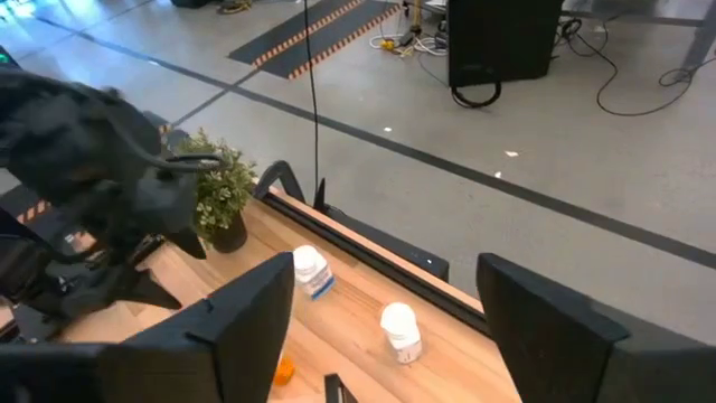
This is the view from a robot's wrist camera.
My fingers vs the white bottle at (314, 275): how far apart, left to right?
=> Best guess: 6.9 centimeters left.
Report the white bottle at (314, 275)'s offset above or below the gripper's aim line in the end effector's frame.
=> You'd move 22.7 centimeters down.
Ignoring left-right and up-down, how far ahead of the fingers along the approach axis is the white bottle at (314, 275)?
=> Roughly 35.9 centimeters.
